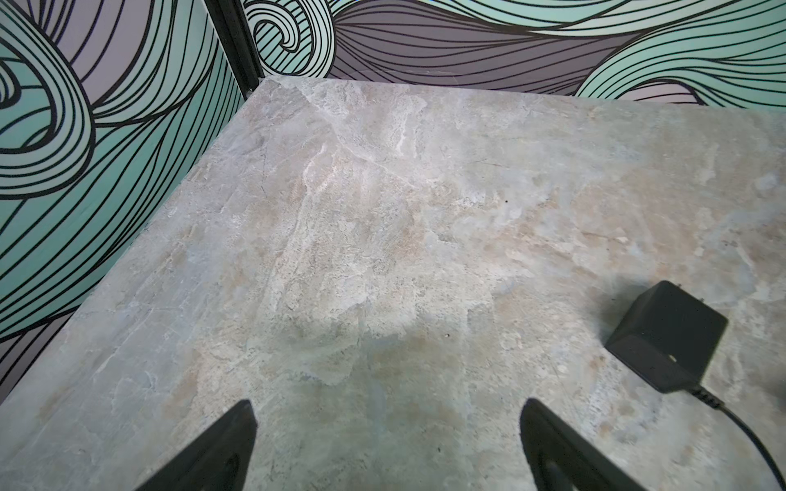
[request] The black power adapter near x=664, y=340, left or right of the fingertips, and how much?
[reply] Right by 0.155 meters.
[request] Moving forward 0.03 meters along where it's aimed, does the hand stay short of the black power adapter near x=664, y=340? (yes/no)
[reply] Yes.
